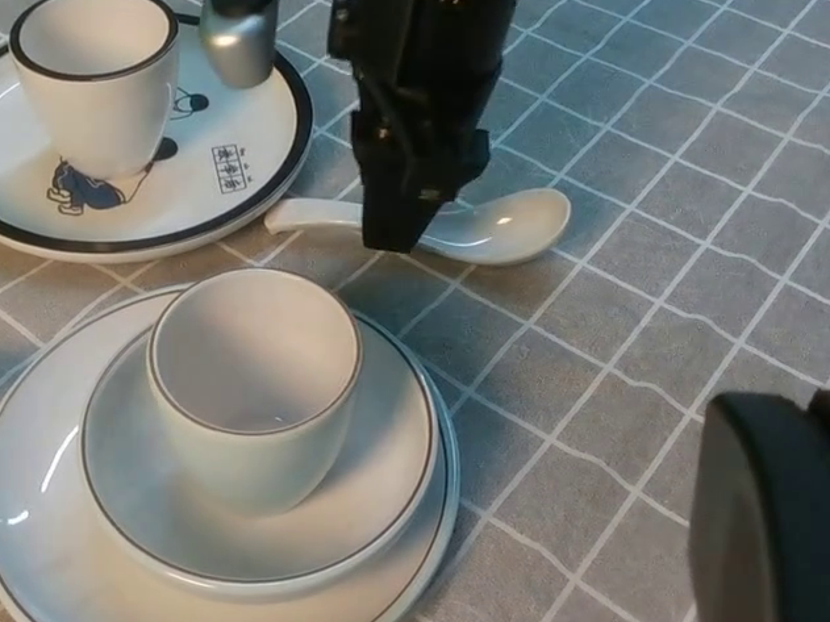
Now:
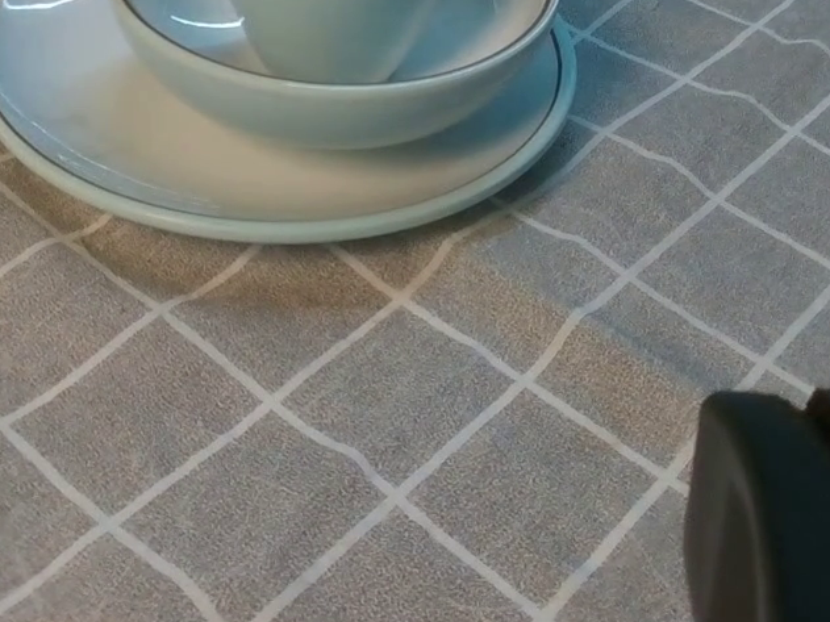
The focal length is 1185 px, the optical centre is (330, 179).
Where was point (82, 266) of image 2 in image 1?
out of view
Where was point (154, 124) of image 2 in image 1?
[127, 561]
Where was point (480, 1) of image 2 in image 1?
[380, 416]
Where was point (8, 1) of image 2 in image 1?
out of view
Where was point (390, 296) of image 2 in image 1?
out of view
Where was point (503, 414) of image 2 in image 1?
out of view
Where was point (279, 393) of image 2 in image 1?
out of view
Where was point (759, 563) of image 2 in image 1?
on the gripper
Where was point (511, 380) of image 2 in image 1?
out of view
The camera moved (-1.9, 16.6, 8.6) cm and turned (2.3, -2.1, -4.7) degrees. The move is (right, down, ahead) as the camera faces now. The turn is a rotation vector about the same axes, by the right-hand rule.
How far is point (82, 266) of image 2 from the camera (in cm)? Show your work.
Same point in image 1: out of view, so can't triangulate
Depth by eye ≈ 31.0 cm
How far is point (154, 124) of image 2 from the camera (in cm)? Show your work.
Same point in image 1: (127, 561)
Lens distortion: small
Without the rotation = (127, 561) rotated by (-2.3, 2.1, 4.7) degrees = (136, 595)
Parallax in y = 595 - 124 = 471 px
Pixels from centre = 595 - 179 = 416 px
Depth = (focal length × move down - pixels from centre × move ahead) / parallax = (1185 × 16.6 - 416 × 8.6) / 471 = (19671 - 3577.6) / 471 = 16093.4 / 471 = 34.2 cm
